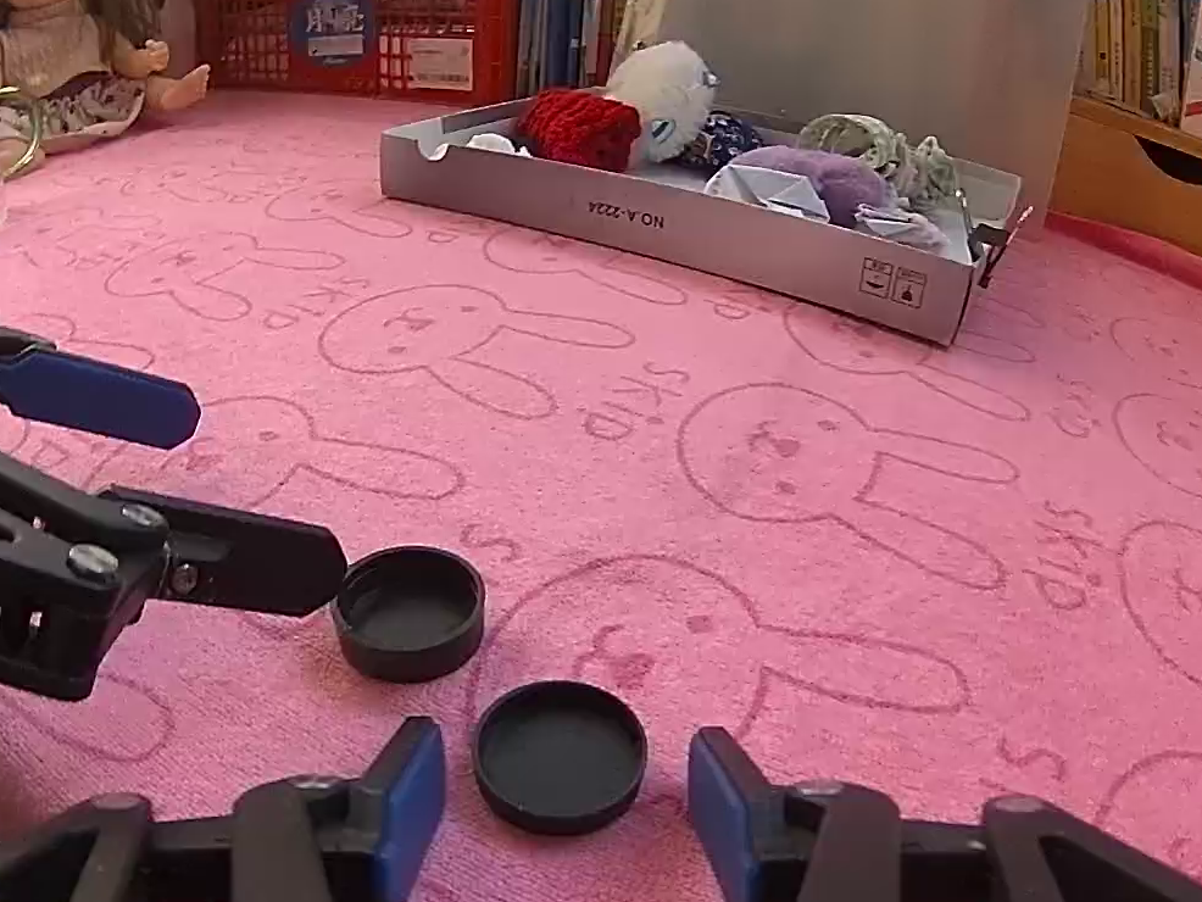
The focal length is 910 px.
<question>If the robot pushed the doll sideways toward the deeper cap at (x=411, y=608), would it push to the left or right, as seen by the camera?</question>
<answer>Right.</answer>
<question>To guide a person at the camera from the doll to the shallower cap at (x=560, y=753), do I say go left or right?</question>
<answer>Right.</answer>
<question>If y grows downward from the top of the photo, does the doll have a smaller y than the shallower cap at (x=560, y=753)?</question>
<answer>Yes.</answer>
<question>Were the two exactly the same model, which would appear bigger in this gripper's view, the shallower cap at (x=560, y=753) or the doll?</question>
<answer>The shallower cap.</answer>
<question>Suppose the deeper cap at (x=411, y=608) gets bumped rightward in the photo. Does that move it toward the centre?</question>
<answer>Yes.</answer>
